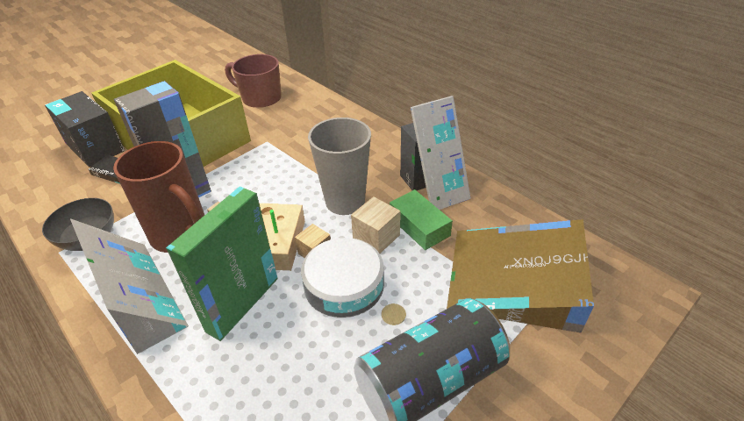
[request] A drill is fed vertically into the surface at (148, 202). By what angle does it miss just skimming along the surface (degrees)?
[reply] 0
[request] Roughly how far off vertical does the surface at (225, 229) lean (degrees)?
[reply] 0
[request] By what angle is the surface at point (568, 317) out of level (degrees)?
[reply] 90
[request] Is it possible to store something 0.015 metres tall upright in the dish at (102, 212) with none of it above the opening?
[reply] yes
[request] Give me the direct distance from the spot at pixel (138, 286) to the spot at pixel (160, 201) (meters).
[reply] 0.090
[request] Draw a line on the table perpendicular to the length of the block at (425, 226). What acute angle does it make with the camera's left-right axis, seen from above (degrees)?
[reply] 34
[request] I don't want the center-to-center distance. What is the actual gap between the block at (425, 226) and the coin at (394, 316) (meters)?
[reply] 0.082
